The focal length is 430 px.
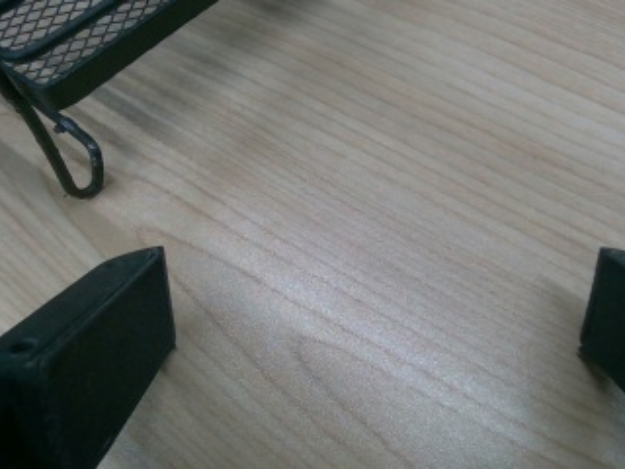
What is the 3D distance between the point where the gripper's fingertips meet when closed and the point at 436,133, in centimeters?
4.2

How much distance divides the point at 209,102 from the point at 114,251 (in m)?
0.052

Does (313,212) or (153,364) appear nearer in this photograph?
(153,364)

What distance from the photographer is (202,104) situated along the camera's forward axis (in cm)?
13.1

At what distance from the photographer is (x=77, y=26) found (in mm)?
87

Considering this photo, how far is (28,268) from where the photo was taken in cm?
11.0

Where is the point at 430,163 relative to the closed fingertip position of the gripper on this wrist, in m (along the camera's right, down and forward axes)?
(0.017, -0.026, 0.005)

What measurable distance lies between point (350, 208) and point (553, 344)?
0.191 feet

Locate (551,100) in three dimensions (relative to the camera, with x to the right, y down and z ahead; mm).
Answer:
(73, -41, 124)

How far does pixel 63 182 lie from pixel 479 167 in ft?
0.360

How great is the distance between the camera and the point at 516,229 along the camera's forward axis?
0.348 ft

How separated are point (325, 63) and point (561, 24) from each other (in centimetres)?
8.2

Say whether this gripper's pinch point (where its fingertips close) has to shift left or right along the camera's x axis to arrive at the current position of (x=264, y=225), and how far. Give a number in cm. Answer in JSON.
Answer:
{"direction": "left", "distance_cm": 2.8}

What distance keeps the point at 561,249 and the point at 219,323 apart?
8.6 centimetres

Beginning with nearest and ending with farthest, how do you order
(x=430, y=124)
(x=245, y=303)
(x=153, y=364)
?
(x=153, y=364) < (x=245, y=303) < (x=430, y=124)

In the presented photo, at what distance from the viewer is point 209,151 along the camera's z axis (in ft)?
0.402

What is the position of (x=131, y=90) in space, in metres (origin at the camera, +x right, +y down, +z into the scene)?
(-0.055, -0.044, 0.134)

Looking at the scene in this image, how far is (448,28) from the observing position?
14.0cm

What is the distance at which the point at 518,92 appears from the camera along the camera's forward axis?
0.126 metres

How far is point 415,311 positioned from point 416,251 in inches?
0.62

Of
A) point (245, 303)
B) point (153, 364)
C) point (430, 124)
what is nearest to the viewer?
point (153, 364)

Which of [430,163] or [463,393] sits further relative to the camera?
[430,163]

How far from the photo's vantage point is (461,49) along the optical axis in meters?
0.135

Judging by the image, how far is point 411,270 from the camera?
0.103 m

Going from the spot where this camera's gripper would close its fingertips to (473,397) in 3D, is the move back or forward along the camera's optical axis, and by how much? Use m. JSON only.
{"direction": "back", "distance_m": 0.022}

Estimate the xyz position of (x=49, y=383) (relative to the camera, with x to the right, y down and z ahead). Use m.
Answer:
(-0.033, 0.019, 0.055)
